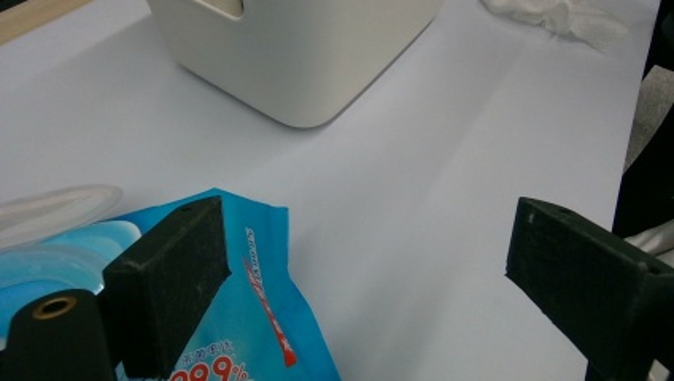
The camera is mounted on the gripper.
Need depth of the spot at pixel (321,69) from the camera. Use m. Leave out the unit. 0.215
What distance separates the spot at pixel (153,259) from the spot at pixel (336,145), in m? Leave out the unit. 0.210
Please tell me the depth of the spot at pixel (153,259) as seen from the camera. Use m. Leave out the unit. 0.065
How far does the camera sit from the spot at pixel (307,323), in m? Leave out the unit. 0.166
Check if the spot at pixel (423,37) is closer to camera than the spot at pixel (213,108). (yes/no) No.
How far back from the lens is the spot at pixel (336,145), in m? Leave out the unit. 0.266
